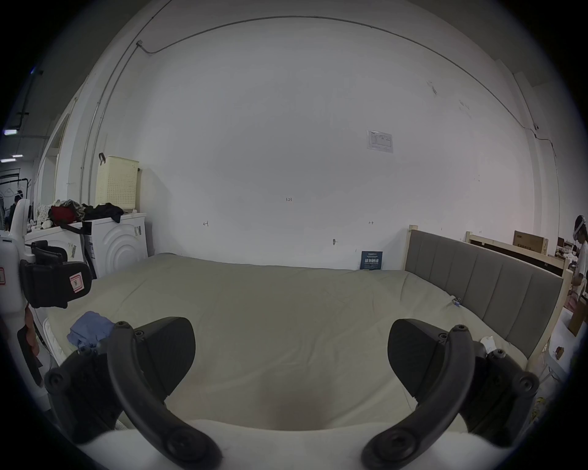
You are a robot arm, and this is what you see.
Let me know whether the spot at (191, 196) is farther from the camera than 290 centimeters. (Y/N)
N

distance camera the spot at (385, 132)
Measure in centimetres. No need to be exact. Leave out the unit.
107

What depth does the camera see the spot at (358, 377) at in centimetres? No need to be exact. Leave out the unit.
33

Has the spot at (181, 199) got more than 200 centimeters of space between it and the camera? (Y/N)
N

